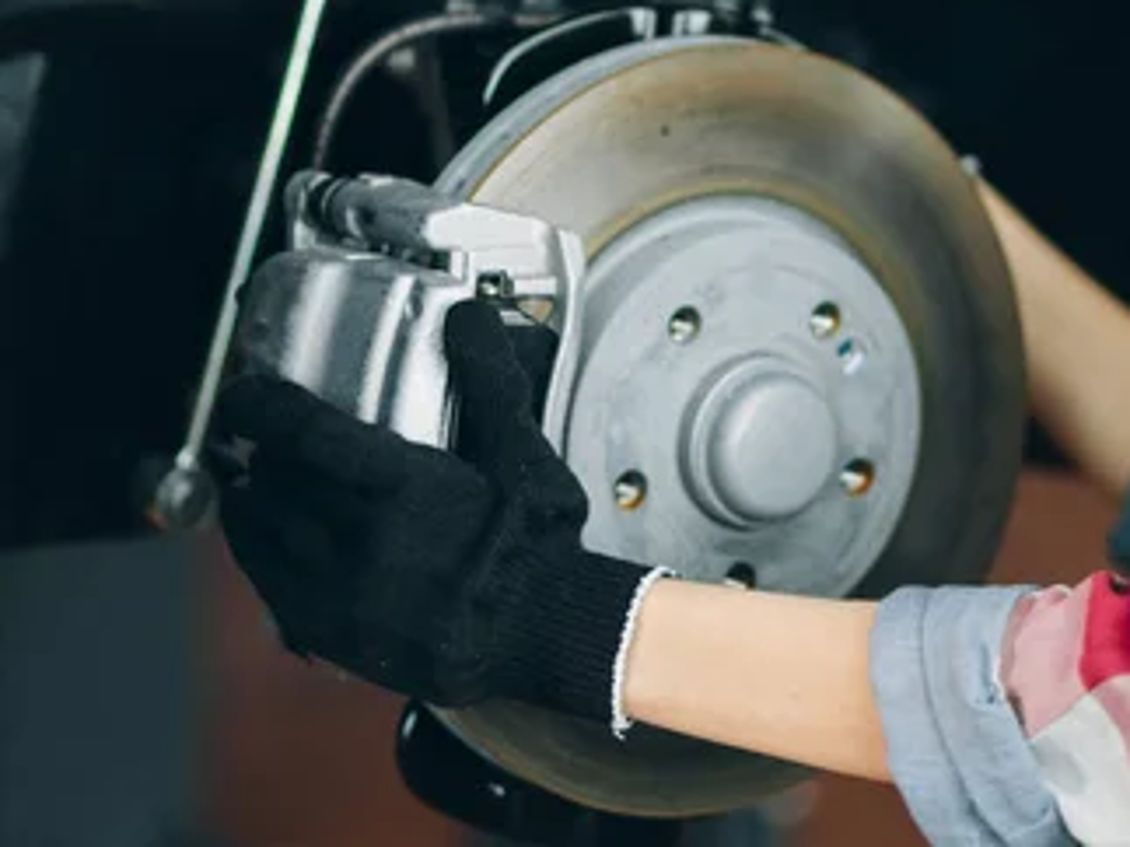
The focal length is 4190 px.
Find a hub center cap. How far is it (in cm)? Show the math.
Pixel: (760, 442)
Opposite edges: (729, 519), (788, 369)
Size in pixels = sqrt((788 - 729)**2 + (519 - 369)**2) = 161 px
True size ~ 6.3 cm
Distance = focal length * true size / size in pixels = 4190 * 6.3 / 161 = 164.0 cm
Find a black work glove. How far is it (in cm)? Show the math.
Pixel: (432, 540)
Opposite edges: (222, 411), (617, 656)
Size in pixels = sqrt((617 - 222)**2 + (656 - 411)**2) = 465 px
True size ~ 16.9 cm
Distance = focal length * true size / size in pixels = 4190 * 16.9 / 465 = 152.3 cm
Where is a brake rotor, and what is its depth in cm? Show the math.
Pixel: (753, 355)
Opposite edges: (739, 803), (767, 47)
Size in pixels = sqrt((767 - 739)**2 + (803 - 47)**2) = 757 px
True size ~ 30.3 cm
Distance = focal length * true size / size in pixels = 4190 * 30.3 / 757 = 167.7 cm
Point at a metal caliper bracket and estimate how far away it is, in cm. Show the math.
Pixel: (400, 295)
Opposite edges: (243, 302), (582, 288)
Size in pixels = sqrt((582 - 243)**2 + (302 - 288)**2) = 339 px
True size ~ 12.9 cm
Distance = focal length * true size / size in pixels = 4190 * 12.9 / 339 = 159.4 cm
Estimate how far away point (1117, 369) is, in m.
1.88
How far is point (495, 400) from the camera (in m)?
1.54
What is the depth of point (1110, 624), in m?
1.48
